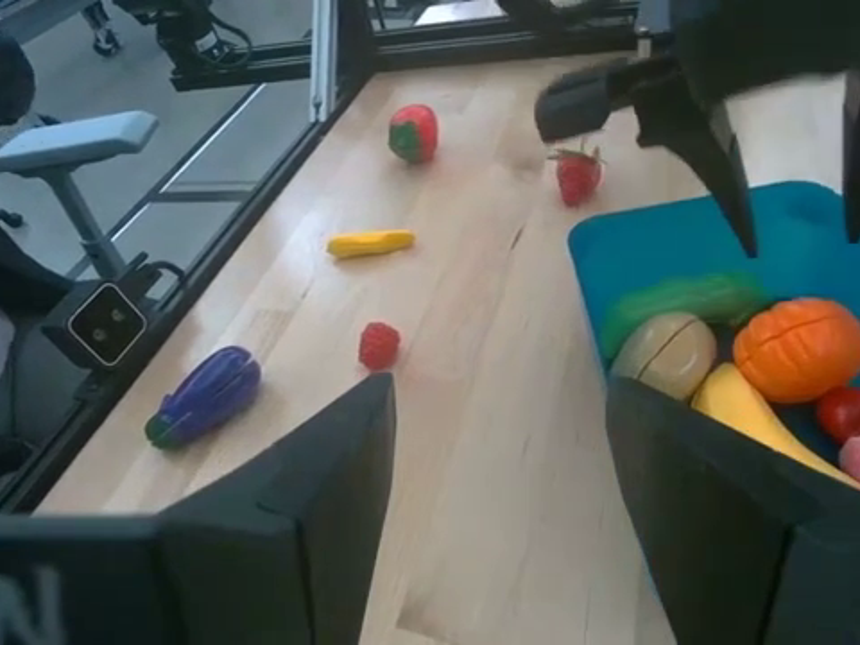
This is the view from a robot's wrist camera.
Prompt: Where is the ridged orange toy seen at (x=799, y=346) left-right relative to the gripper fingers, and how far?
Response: 5.6 inches right.

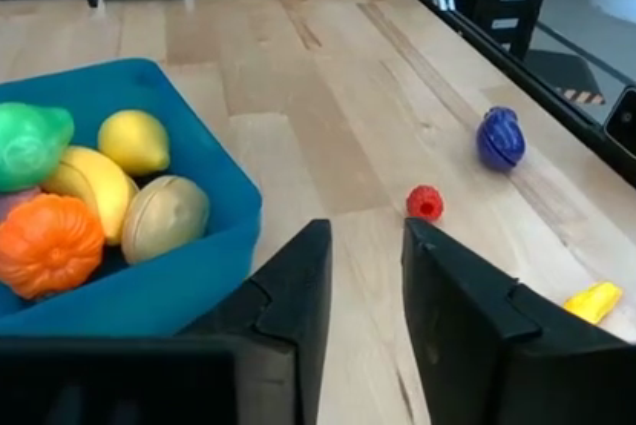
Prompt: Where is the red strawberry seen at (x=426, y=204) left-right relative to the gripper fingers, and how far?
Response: 2.1 inches right.

